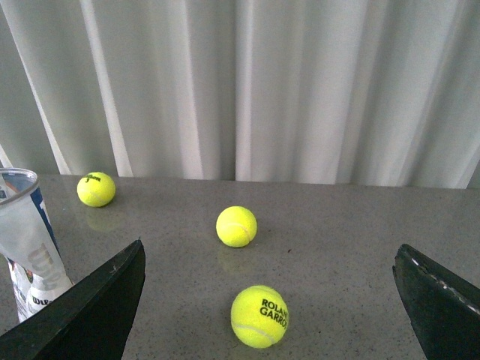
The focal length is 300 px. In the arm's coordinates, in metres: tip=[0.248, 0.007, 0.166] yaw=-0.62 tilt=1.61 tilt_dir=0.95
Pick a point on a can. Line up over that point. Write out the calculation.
Can: at (28, 247)
Where the gripper would land: below the picture
Gap right in the picture ~ -0.191 m
Gap up in the picture ~ 0.118 m
Picture right, in the arm's axes = (cos(yaw), sin(yaw)) = (cos(-0.62), sin(-0.62)) = (0.814, -0.581)
Picture up, in the arm's axes = (-sin(yaw), cos(yaw)) = (0.581, 0.814)
Move = gap right * picture right + gap up * picture up = -0.191 * (0.814, -0.581) + 0.118 * (0.581, 0.814) = (-0.087, 0.207) m
Target = tip + move = (0.248, 0.007) + (-0.087, 0.207) = (0.161, 0.214) m
Length of the move = sqrt((-0.087)**2 + 0.207**2) = 0.225 m
Already lined up (within 0.02 m)? 0.225 >= 0.02, so no
